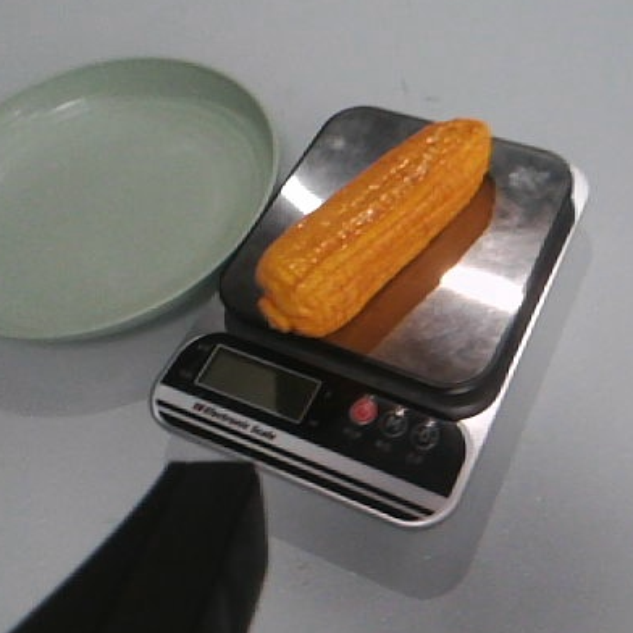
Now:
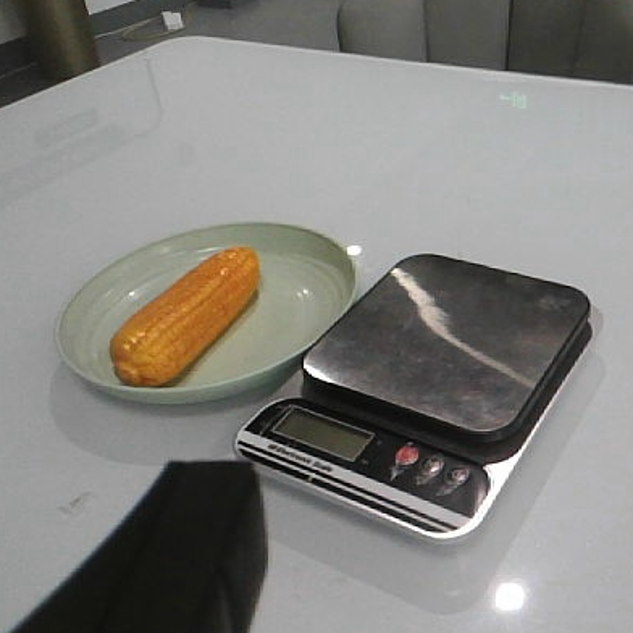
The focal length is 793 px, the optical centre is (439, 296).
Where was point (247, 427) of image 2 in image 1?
[165, 378]
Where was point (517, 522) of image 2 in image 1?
[498, 475]
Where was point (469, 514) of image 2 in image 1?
[444, 492]
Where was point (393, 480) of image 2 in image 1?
[350, 448]
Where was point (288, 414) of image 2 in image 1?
[212, 356]
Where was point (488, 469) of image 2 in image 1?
[463, 425]
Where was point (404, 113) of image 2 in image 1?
out of view
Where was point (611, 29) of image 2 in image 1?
out of view
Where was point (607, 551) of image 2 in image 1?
[602, 507]
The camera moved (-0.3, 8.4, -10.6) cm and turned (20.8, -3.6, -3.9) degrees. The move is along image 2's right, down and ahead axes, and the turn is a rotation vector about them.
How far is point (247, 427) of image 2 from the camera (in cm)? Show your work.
Match in image 1: (165, 378)
Lens distortion: small
With the camera's turn undone = (165, 378) rotated by (-20.8, 3.6, 3.9) degrees = (178, 669)
Shift in y = 669 - 427 = 242 px
Pixels from centre = 669 - 296 = 373 px
Depth = (focal length · move down - pixels from centre · move ahead) / shift = (793 · 8.4 - 373 · (-10.6)) / 242 = (6661.2 - (-3953.8)) / 242 = 10615 / 242 = 43.9 cm
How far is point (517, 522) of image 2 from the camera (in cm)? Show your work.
Match in image 1: (498, 475)
Lens distortion: small
With the camera's turn undone = (498, 475) rotated by (-20.8, 3.6, 3.9) degrees = (538, 830)
Shift in y = 830 - 522 = 308 px
Pixels from centre = 830 - 296 = 534 px
Depth = (focal length · move down - pixels from centre · move ahead) / shift = (793 · 8.4 - 534 · (-10.6)) / 308 = (6661.2 - (-5660.4)) / 308 = 12321.6 / 308 = 40.0 cm
